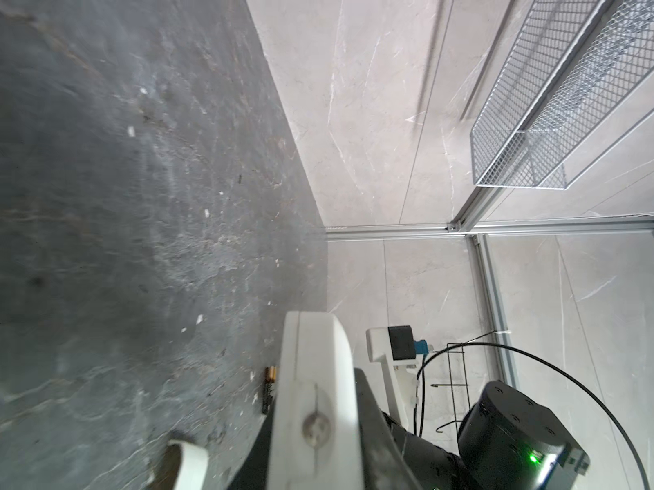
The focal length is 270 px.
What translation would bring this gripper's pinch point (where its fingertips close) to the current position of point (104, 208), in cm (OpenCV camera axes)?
(-9.7, -6.2, 2.3)

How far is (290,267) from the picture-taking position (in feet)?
1.38

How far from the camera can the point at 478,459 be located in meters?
0.23

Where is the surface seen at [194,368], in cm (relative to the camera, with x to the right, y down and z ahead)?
(-8.7, 7.6, 18.2)

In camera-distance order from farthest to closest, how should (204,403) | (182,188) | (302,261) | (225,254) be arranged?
(302,261) > (225,254) > (204,403) > (182,188)

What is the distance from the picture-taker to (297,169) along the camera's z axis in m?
0.48

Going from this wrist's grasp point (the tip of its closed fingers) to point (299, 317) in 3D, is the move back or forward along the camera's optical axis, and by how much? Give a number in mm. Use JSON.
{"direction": "back", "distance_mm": 26}

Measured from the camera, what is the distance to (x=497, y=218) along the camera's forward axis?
817 mm

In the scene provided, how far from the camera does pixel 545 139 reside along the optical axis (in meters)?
0.40

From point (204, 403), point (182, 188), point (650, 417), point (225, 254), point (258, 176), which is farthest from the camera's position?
point (650, 417)

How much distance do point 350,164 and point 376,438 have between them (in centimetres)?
55.7

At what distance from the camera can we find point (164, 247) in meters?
0.16

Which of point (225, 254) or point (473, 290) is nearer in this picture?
point (225, 254)

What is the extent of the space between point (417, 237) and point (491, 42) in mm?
585

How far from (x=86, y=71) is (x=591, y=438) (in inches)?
41.77

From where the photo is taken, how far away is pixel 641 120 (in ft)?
0.95

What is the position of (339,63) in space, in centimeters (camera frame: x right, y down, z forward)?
(1.7, -23.6, 37.0)

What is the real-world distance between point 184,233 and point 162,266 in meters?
0.03

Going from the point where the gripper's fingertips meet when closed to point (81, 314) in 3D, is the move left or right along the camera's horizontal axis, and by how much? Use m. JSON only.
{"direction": "left", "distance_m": 0.097}

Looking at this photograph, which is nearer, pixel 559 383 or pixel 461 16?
pixel 461 16

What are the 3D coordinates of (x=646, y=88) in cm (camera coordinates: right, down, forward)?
(47.7, -21.8, 40.2)

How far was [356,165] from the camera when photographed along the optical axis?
1.926 ft

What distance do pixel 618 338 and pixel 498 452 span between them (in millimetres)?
825

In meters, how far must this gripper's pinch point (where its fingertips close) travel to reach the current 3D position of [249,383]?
0.20

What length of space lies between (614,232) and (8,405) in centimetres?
120.4

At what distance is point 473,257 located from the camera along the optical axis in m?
0.85

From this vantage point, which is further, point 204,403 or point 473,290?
point 473,290
